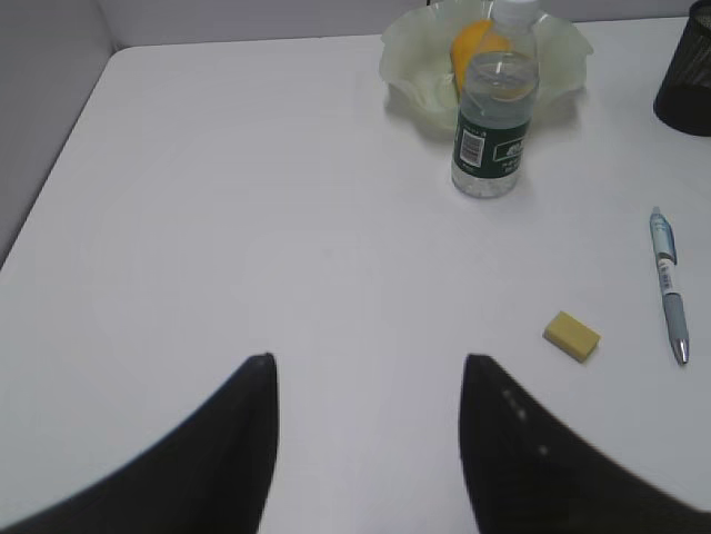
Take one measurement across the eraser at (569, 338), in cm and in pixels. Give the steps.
Actual size ≈ 2.3 cm
Opposite edges: (562, 350), (580, 323)
Size in the image = √((580 − 562)² + (350 − 323)²) = 32 px
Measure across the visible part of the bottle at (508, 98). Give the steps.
Actual size ≈ 5.6 cm
Opposite edges: (462, 88), (533, 104)
Size in the image = √((533 − 462)² + (104 − 88)²) = 73 px
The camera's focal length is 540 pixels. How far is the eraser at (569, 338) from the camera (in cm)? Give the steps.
Distance from the camera = focal length × actual size / size in the image = 540 × 2.3 / 32 = 38.8 cm
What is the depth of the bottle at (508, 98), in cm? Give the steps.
Distance from the camera = focal length × actual size / size in the image = 540 × 5.6 / 73 = 41.4 cm
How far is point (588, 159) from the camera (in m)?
0.52
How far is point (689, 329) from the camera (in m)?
0.39
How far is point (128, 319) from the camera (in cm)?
42.5
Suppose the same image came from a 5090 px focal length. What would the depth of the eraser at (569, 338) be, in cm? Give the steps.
Distance from the camera = focal length × actual size / size in the image = 5090 × 2.3 / 32 = 365.8 cm
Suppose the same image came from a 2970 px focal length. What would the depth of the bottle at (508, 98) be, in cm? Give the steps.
Distance from the camera = focal length × actual size / size in the image = 2970 × 5.6 / 73 = 227.8 cm
